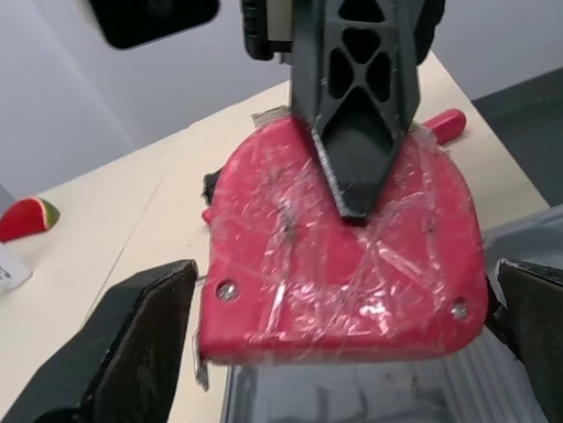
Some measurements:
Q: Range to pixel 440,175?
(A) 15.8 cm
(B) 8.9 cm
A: (B)
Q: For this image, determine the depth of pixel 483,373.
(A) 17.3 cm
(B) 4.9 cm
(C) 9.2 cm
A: (A)
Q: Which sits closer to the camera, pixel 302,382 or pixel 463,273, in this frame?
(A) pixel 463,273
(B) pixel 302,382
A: (A)
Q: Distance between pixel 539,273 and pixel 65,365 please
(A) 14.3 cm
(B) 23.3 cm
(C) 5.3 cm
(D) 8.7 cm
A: (D)
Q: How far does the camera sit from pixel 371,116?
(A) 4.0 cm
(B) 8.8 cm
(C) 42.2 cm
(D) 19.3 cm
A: (B)
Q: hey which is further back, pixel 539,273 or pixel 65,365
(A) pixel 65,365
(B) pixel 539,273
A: (B)
